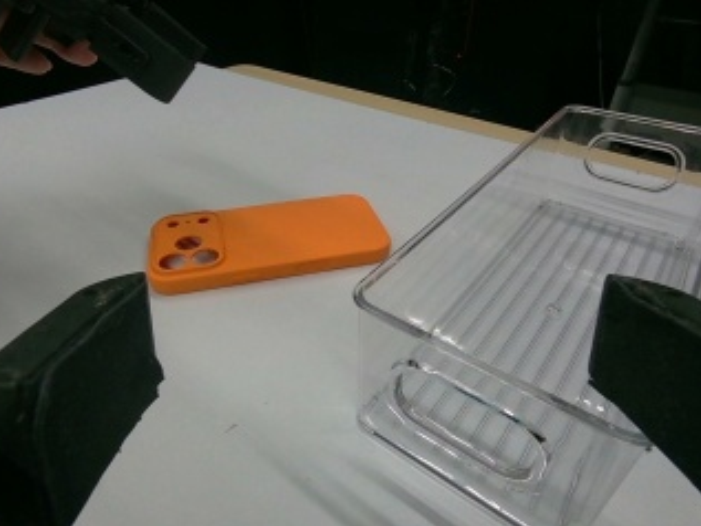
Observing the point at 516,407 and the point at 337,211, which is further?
the point at 337,211

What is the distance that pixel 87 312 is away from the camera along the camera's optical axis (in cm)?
6.6

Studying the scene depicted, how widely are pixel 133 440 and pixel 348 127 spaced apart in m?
0.377

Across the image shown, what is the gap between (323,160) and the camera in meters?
0.431

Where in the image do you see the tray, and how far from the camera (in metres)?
(547,319), 0.264 metres

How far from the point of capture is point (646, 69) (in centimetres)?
152.3

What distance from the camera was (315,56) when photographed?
1.713 meters

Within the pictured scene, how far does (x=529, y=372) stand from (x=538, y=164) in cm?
14.4

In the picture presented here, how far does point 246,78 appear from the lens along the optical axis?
2.058 ft

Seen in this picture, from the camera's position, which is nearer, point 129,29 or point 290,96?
point 129,29

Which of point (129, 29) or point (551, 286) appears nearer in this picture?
point (129, 29)

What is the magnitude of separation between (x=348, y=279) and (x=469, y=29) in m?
1.961

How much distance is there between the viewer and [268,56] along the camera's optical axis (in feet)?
5.206

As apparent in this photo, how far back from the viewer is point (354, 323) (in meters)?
0.262

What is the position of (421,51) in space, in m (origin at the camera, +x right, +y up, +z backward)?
(0.277, 0.835, -1.909)

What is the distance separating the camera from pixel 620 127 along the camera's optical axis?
1.064 ft

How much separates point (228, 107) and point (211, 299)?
0.337 metres

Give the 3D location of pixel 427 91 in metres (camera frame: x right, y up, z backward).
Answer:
(0.319, 0.712, -2.009)
